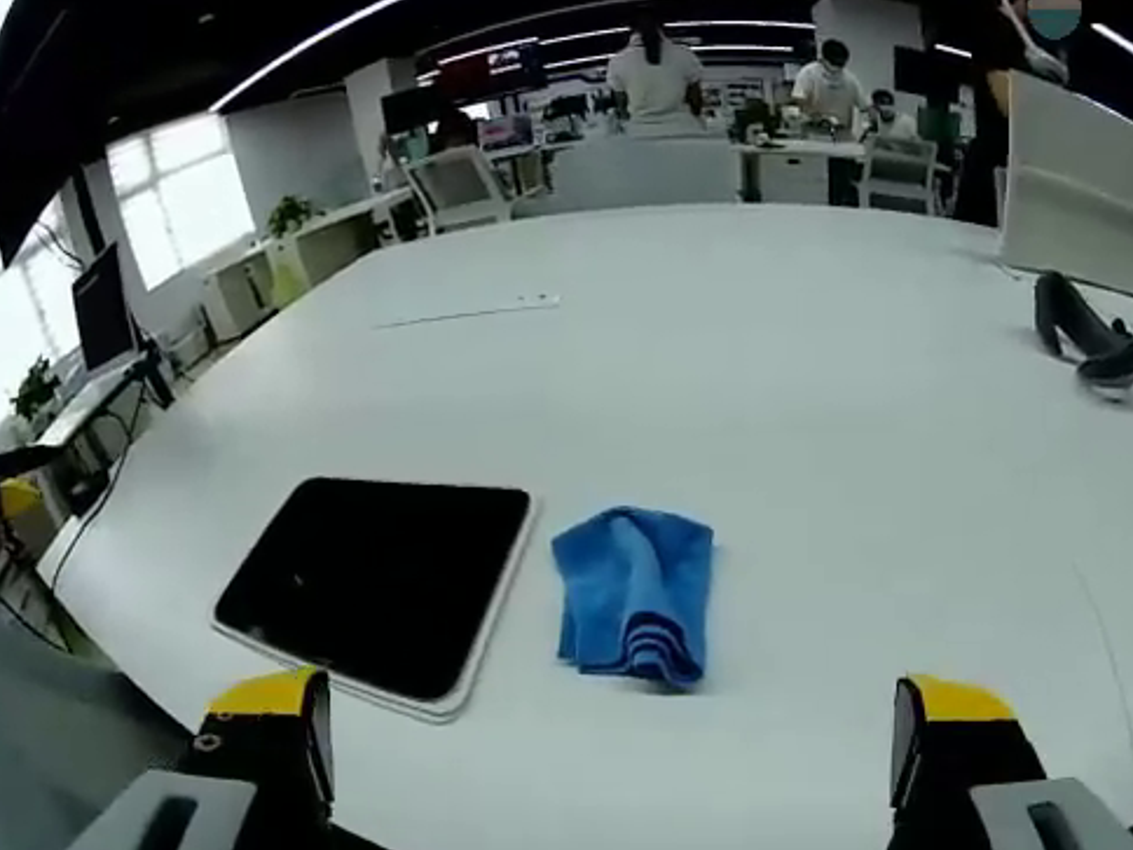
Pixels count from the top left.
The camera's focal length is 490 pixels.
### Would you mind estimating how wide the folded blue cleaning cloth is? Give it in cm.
8 centimetres

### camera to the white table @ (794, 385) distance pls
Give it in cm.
38 centimetres

